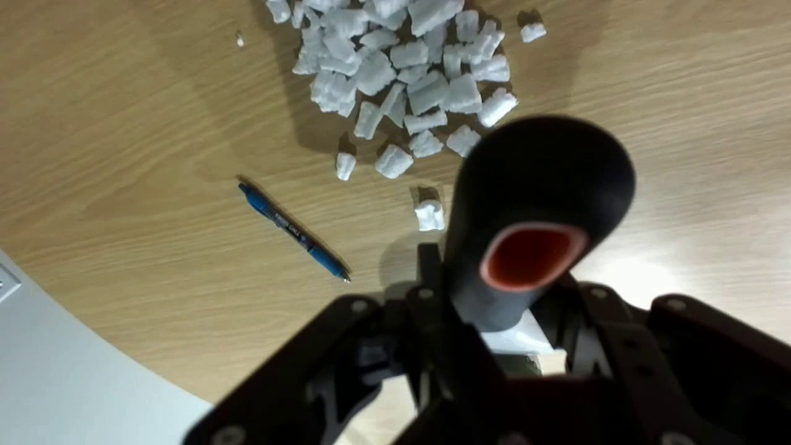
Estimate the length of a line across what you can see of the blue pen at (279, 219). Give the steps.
Real span ≈ 14.3 cm
Edges: (238, 184), (350, 280)
Span in pixels = √((350 − 238)² + (280 − 184)²) = 148 px
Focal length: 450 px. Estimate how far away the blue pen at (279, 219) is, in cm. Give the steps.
Distance from the camera = focal length × real span / span in pixels = 450 × 14.3 / 148 = 43.5 cm
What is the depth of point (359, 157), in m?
0.380
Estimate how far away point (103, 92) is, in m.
0.389
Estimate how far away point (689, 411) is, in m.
0.076
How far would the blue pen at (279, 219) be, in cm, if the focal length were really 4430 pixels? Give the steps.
Distance from the camera = focal length × real span / span in pixels = 4430 × 14.3 / 148 = 428.0 cm
